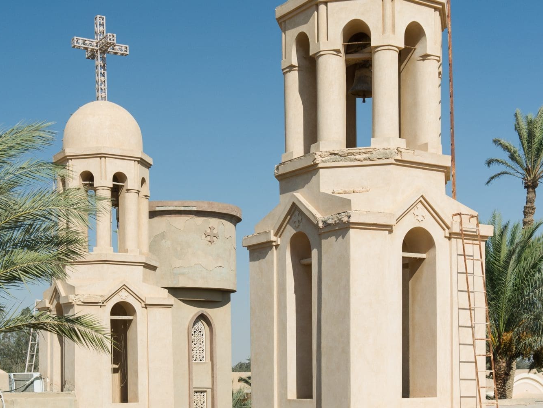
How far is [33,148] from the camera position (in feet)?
42.1

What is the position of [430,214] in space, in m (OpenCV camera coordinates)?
(2.23, 0.15, 13.42)

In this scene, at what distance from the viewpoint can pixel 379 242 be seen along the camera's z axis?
504 inches

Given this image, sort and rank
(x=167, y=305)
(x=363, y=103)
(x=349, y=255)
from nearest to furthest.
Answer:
(x=349, y=255), (x=363, y=103), (x=167, y=305)

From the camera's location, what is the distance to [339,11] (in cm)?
1371

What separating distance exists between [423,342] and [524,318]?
411 inches

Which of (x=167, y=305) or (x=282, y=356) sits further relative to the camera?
(x=167, y=305)

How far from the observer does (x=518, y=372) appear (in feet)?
138

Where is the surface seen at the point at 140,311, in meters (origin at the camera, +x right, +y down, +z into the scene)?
(-3.20, 2.62, 23.43)

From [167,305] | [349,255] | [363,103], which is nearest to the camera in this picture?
[349,255]

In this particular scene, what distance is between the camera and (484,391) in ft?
44.9

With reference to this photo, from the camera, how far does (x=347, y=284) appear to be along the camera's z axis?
12581mm

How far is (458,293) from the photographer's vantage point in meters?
13.3

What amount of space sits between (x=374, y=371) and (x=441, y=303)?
148 cm

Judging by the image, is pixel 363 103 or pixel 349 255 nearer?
pixel 349 255

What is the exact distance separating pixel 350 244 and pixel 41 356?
14.2 metres

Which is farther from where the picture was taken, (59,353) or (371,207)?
(59,353)

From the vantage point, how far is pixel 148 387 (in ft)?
76.3

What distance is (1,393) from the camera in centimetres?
1566

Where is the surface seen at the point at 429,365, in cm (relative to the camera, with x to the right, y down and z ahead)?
(218, 223, 1319)

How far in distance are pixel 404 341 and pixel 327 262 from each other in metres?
1.97

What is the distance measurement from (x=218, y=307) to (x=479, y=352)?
15.2 metres

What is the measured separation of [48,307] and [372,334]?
13.3 metres
